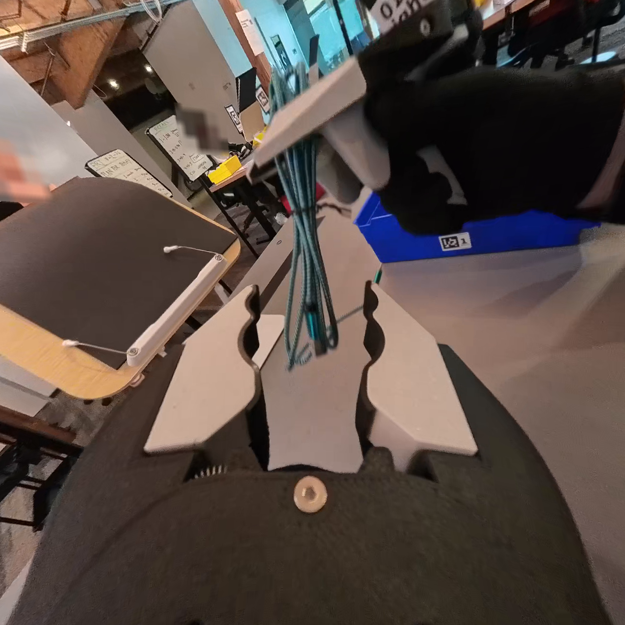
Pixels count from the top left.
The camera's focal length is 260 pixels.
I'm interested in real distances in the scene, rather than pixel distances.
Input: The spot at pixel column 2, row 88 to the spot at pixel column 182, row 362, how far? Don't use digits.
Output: Five thousand three hundred forty-four millimetres.
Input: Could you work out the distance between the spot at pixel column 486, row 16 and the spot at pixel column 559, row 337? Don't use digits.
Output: One thousand six hundred eighty-three millimetres.
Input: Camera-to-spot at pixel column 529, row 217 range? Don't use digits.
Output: Three hundred twenty-two millimetres.
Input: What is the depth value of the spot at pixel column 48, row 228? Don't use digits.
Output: Four hundred forty millimetres.
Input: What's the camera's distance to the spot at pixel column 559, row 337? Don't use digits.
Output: Two hundred seventy-three millimetres.
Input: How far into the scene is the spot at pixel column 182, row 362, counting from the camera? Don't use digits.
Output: Eighty-four millimetres.
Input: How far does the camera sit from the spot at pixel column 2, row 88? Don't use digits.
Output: Three thousand fifty-eight millimetres.
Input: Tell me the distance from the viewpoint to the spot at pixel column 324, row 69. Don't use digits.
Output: Four thousand five hundred fifty-five millimetres.
